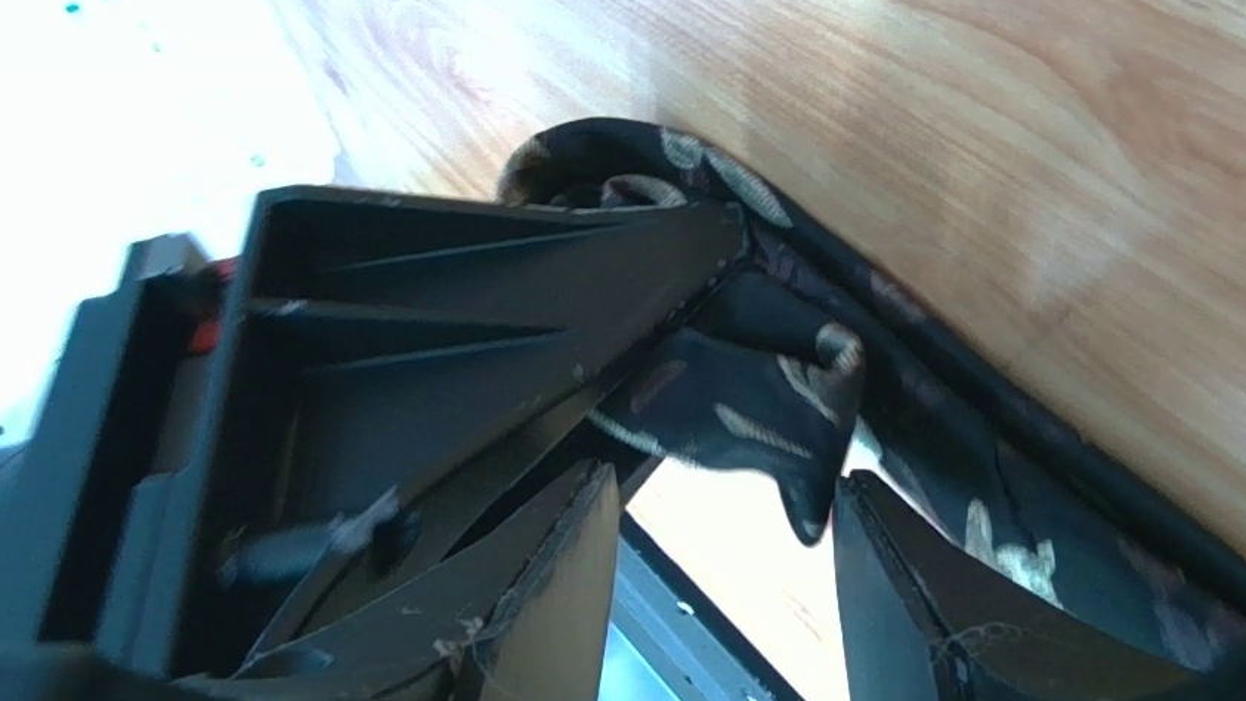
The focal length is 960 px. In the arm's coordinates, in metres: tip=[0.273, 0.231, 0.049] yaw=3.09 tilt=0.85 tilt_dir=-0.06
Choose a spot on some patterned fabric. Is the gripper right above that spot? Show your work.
Patterned fabric: pixel (790, 373)
Where the gripper would land: (763, 445)
Offset right in the picture ≈ -0.003 m
Offset up in the picture ≈ 0.009 m
Picture right, in the arm's axes = (cos(yaw), sin(yaw)) = (cos(3.09), sin(3.09)) = (-0.999, 0.052)
Picture up, in the arm's axes = (-sin(yaw), cos(yaw)) = (-0.052, -0.999)
Move = offset right * picture right + offset up * picture up = -0.003 * (-0.999, 0.052) + 0.009 * (-0.052, -0.999) = (0.003, -0.009) m
Goal = tip + move = (0.273, 0.231) + (0.003, -0.009) = (0.276, 0.222) m
Distance to move = sqrt(0.003^2 + (-0.009)^2) = 0.009 m
Lined up (within 0.02 m)? 0.009 < 0.02, so yes
